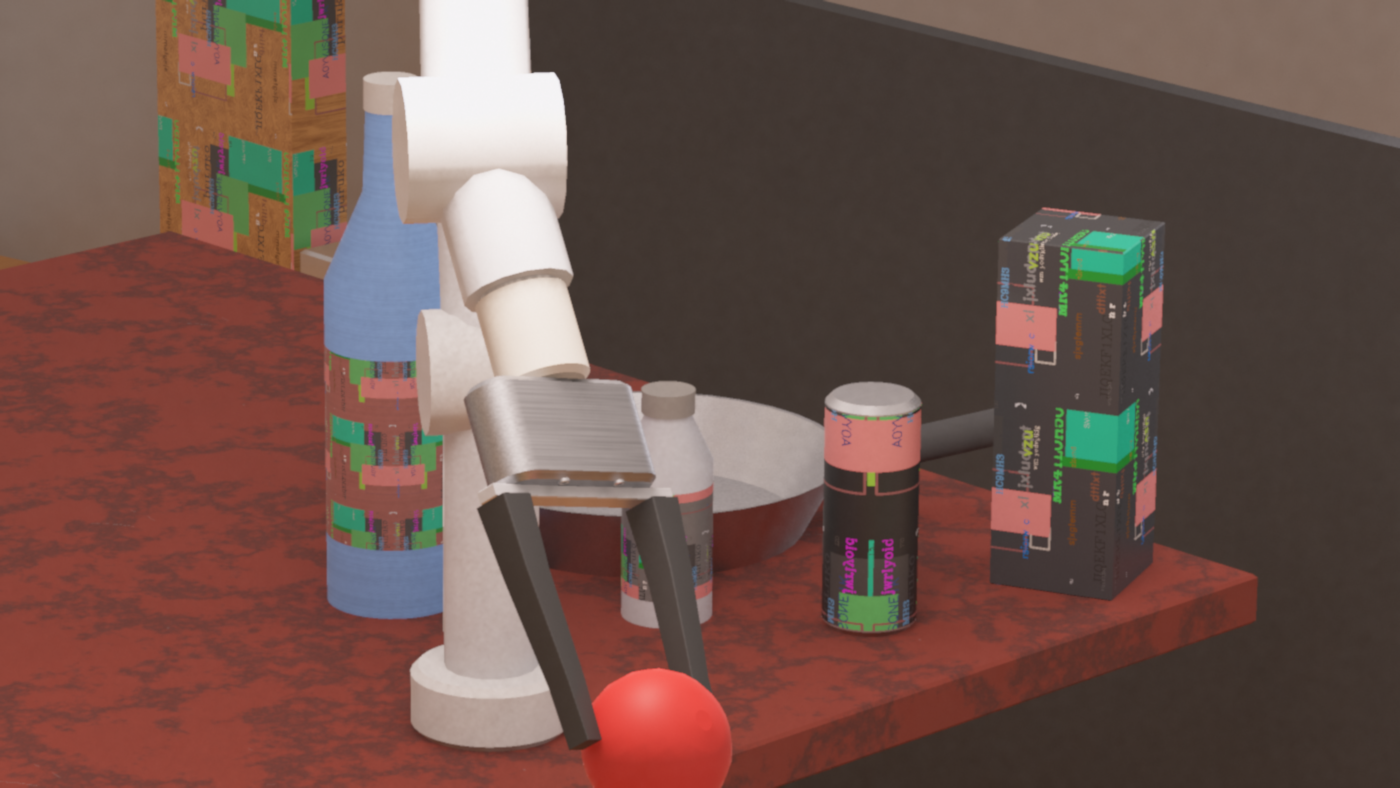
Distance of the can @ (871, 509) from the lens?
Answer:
2.97 m
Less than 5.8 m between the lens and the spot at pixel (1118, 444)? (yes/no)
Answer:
Yes
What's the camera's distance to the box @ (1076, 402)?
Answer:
3.03 m
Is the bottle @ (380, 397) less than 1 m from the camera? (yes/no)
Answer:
No
